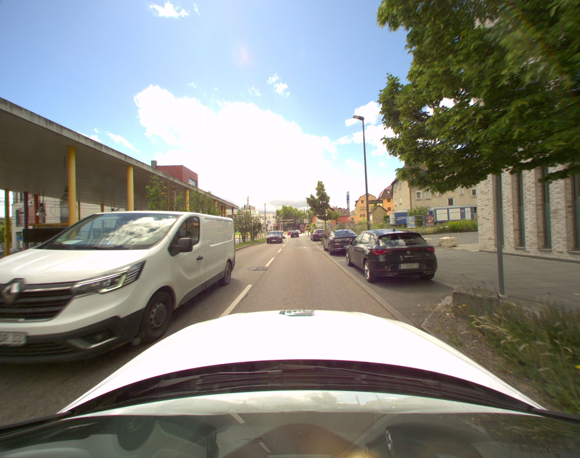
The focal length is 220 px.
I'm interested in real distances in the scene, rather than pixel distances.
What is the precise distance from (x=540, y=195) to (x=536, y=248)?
196cm

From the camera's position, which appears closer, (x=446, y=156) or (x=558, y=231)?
(x=446, y=156)

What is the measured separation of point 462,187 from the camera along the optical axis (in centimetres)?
325

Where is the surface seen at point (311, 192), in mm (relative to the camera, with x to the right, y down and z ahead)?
(1623, -3240, 20443)

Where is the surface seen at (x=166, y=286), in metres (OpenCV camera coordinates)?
(-1.90, 0.86, 3.23)

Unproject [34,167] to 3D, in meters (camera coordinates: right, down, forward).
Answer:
(-13.73, -3.16, 11.46)

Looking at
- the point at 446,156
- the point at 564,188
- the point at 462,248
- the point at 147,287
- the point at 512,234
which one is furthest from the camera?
the point at 462,248

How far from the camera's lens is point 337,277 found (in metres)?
6.96

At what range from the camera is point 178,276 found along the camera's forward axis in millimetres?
3526

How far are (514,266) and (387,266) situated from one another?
4.83 meters

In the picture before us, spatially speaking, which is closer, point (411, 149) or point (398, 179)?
point (411, 149)

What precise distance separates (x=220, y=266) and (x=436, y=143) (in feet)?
16.4

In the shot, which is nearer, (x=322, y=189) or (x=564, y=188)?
(x=564, y=188)

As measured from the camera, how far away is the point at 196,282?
422cm

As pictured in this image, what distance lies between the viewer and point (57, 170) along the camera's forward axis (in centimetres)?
1222

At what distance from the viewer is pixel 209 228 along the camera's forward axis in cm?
493

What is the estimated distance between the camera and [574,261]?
6.92m

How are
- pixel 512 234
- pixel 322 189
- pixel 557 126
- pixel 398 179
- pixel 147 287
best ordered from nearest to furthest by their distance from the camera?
pixel 557 126 < pixel 147 287 < pixel 398 179 < pixel 512 234 < pixel 322 189

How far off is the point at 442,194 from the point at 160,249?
13.7ft

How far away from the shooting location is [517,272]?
6072 mm

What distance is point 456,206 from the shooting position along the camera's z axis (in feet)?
111

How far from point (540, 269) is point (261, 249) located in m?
14.6

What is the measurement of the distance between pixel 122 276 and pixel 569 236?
1211 cm
